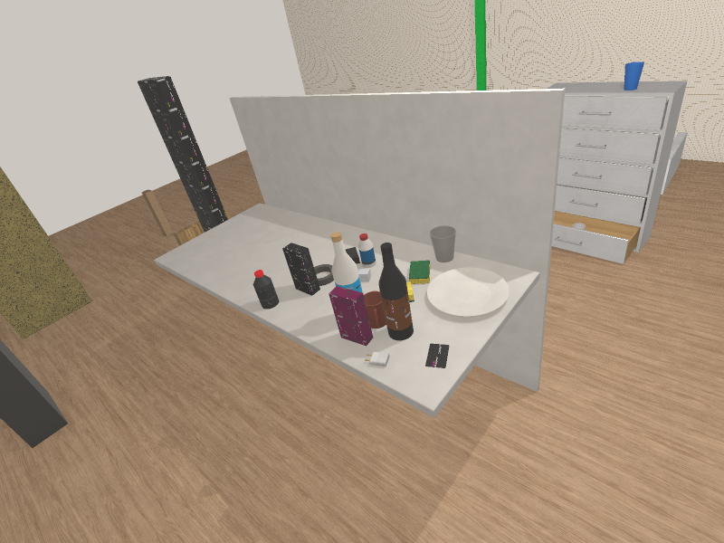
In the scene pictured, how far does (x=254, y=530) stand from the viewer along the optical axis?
1439 millimetres

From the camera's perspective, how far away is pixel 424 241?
5.447 ft

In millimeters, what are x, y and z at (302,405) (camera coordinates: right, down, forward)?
(-268, 609, 1856)

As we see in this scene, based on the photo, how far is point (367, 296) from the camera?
1265 millimetres

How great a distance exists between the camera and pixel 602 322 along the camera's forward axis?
1.94 metres

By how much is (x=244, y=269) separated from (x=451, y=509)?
1.18 meters

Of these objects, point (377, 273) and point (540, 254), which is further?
point (377, 273)

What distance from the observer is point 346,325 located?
3.918ft

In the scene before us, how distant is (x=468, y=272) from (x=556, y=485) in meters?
0.78

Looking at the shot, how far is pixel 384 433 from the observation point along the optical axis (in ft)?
5.47

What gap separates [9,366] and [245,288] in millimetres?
1163

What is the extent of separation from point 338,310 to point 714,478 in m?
1.33

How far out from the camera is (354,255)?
1.58 meters

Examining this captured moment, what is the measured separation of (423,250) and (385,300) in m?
0.51

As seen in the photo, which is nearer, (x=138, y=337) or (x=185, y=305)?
(x=138, y=337)

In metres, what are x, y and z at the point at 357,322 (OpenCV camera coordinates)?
(-0.014, 0.144, 1.156)

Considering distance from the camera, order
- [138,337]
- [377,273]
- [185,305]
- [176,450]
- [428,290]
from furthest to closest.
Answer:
[185,305] → [138,337] → [176,450] → [377,273] → [428,290]

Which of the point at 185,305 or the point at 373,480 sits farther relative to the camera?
the point at 185,305

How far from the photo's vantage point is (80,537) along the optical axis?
153.5 centimetres

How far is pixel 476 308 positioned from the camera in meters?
1.24

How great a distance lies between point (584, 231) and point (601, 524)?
1.54 meters

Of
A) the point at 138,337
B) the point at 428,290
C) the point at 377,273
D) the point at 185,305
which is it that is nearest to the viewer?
the point at 428,290

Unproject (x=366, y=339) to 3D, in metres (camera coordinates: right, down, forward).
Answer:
(0.014, 0.199, 1.192)
